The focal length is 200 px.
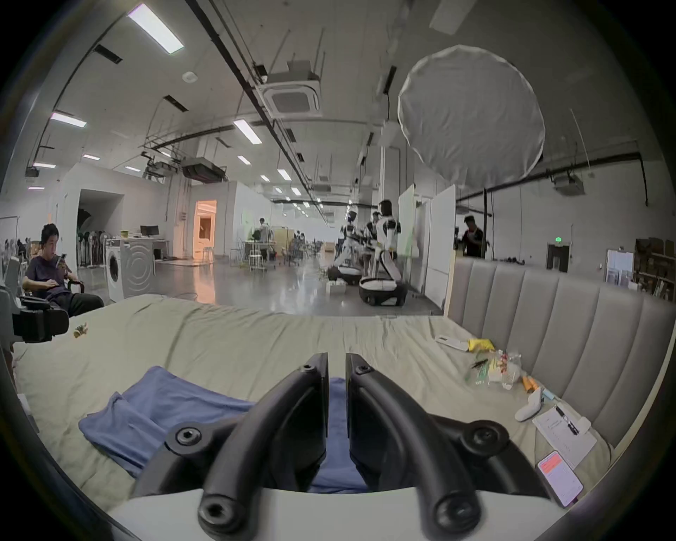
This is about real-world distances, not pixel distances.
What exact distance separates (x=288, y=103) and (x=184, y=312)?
356.0 centimetres

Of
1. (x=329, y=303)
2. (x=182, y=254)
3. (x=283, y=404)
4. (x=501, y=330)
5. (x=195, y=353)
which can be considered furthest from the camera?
(x=182, y=254)

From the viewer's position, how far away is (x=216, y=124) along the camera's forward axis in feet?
12.723

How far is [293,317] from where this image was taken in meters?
0.946

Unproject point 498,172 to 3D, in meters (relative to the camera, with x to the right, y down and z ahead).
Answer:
(0.878, -0.542, 0.779)

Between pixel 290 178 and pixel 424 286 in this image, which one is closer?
pixel 424 286

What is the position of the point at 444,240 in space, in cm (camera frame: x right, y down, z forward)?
(154.2, -44.1, 263.8)

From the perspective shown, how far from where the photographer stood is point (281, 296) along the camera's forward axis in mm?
3203

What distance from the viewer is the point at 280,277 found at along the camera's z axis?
4.655m

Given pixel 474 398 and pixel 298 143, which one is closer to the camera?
pixel 474 398

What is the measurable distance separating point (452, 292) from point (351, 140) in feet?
22.820

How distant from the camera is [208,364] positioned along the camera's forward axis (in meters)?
0.470

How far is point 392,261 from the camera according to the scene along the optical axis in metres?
2.883

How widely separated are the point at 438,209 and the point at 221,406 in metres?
3.367

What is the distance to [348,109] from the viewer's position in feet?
15.148

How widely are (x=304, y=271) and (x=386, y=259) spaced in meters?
3.132

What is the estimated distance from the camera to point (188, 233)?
239.40 inches

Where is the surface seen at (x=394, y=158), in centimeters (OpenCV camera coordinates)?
(179.9, -360.7, 560.3)

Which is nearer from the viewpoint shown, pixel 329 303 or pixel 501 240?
pixel 329 303

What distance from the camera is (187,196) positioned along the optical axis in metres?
5.874

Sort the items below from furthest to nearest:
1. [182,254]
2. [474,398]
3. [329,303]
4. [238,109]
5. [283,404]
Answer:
[182,254] → [238,109] → [329,303] → [474,398] → [283,404]

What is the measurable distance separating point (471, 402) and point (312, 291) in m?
3.302

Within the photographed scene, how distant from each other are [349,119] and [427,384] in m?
6.964
